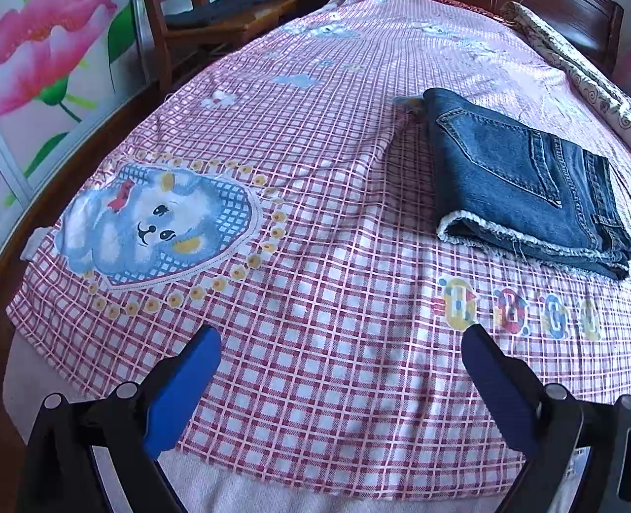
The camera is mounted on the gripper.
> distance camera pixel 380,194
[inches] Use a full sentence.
The distance between the lens and pixel 380,194 is 9.4 in.
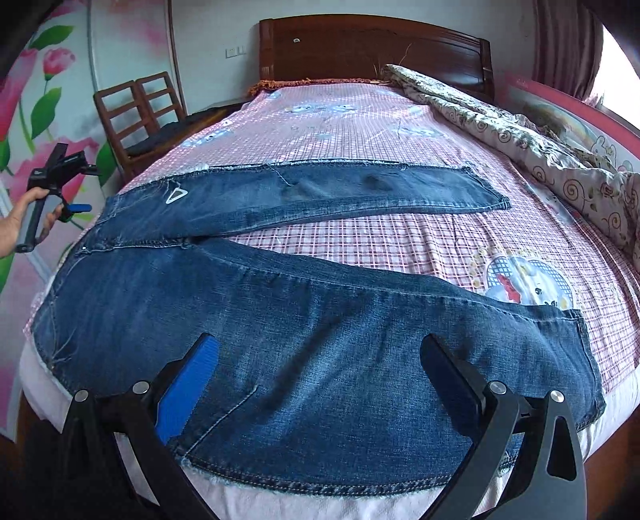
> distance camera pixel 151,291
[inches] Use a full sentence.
The distance between the lens and pixel 151,291 is 8.7 in.
